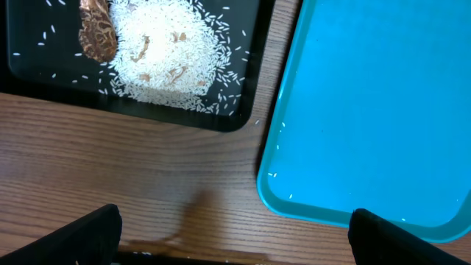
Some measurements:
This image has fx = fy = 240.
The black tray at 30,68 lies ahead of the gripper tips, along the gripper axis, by 18.6 cm.
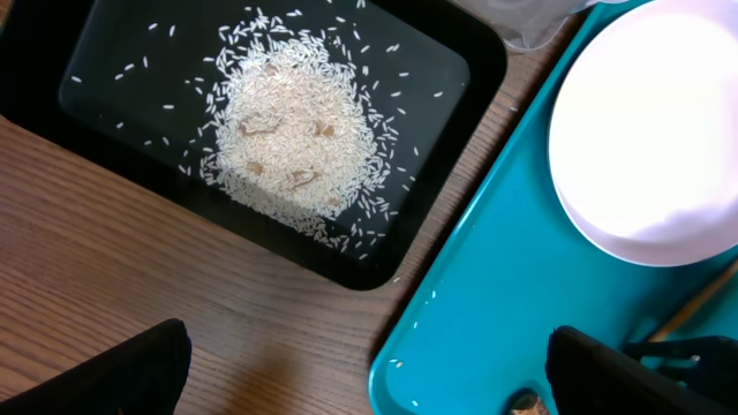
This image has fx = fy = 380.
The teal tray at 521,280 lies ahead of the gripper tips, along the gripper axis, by 16.7 cm.
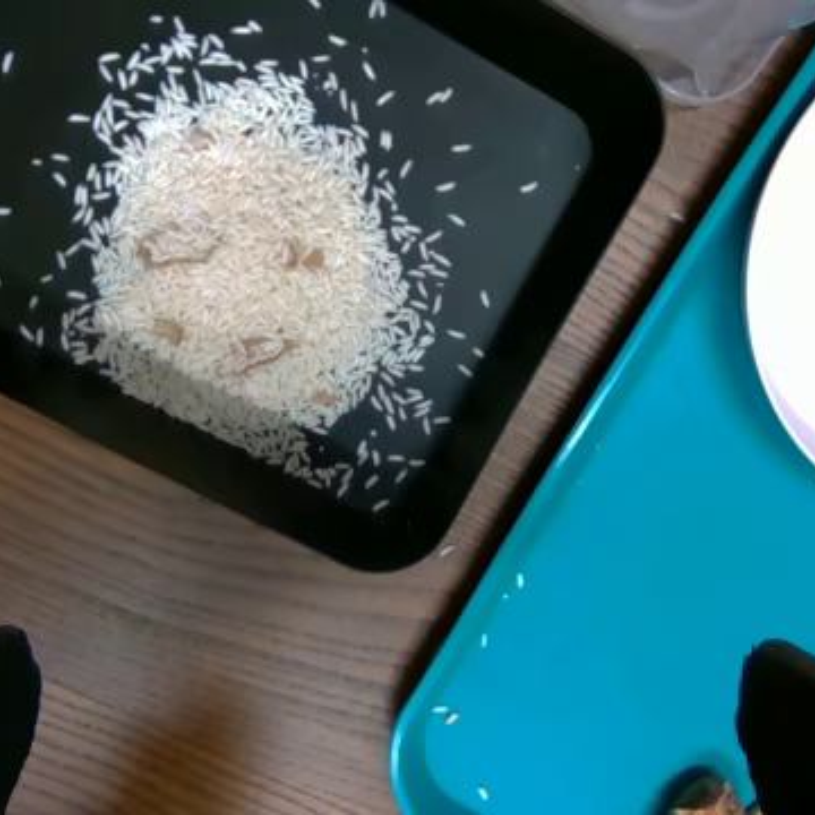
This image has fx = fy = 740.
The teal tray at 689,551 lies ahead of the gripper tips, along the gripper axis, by 16.7 cm.
